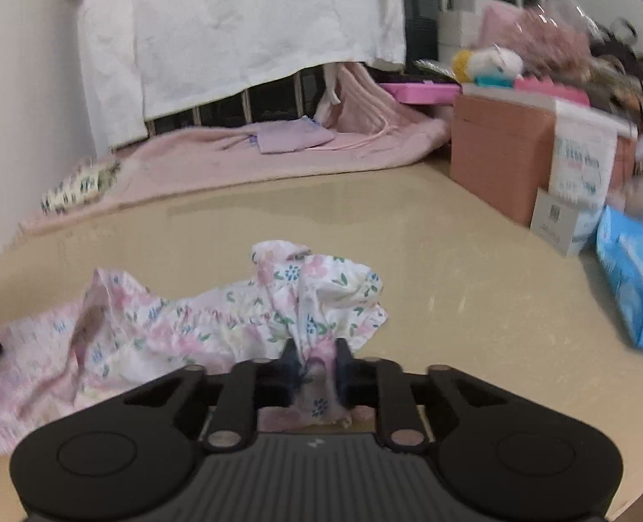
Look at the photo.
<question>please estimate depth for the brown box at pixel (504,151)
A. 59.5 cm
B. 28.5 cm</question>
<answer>B</answer>
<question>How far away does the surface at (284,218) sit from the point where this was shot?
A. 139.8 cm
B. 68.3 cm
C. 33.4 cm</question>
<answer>C</answer>
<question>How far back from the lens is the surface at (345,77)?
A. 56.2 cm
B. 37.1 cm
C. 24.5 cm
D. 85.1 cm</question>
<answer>A</answer>
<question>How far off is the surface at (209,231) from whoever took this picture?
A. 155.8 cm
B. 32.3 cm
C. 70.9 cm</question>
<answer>B</answer>
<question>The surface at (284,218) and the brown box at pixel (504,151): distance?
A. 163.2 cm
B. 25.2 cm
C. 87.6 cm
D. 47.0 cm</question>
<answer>B</answer>
